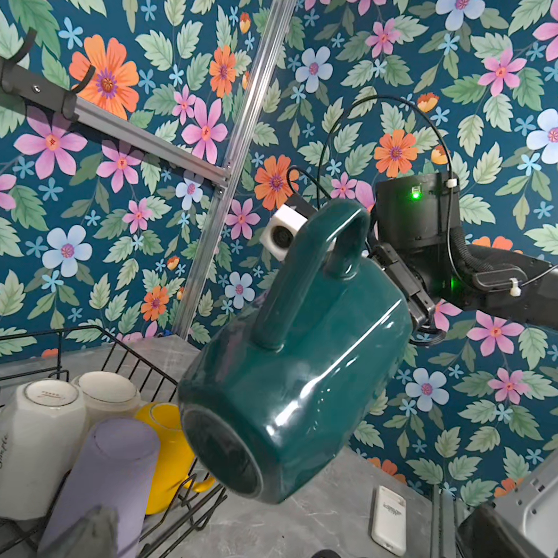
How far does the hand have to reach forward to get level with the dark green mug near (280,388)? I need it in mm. 52 mm
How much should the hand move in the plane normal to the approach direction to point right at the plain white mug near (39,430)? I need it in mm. 231 mm left, then 143 mm down
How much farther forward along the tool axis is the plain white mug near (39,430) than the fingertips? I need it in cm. 19.4 cm
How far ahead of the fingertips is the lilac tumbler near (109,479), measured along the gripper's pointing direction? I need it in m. 0.148 m
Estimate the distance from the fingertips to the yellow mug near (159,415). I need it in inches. 14.2 in
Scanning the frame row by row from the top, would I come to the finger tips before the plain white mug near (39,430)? no
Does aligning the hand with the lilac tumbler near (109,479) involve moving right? no
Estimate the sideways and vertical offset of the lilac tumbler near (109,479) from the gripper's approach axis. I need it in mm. 147 mm left, then 150 mm down
